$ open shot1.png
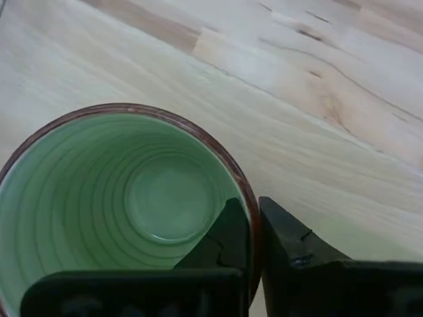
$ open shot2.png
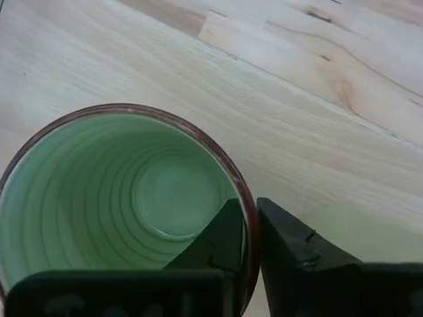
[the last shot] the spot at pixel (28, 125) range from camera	0.204 metres.
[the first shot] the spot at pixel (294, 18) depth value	0.318 metres.
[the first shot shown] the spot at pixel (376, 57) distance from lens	0.313 metres.
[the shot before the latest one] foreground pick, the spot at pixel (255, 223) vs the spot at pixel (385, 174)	The spot at pixel (255, 223).
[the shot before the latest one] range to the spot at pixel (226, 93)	0.188 metres.
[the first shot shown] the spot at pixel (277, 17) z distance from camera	0.320 metres.
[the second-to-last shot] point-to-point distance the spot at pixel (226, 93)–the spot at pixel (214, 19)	0.182 metres.
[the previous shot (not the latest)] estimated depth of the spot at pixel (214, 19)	0.327 metres.
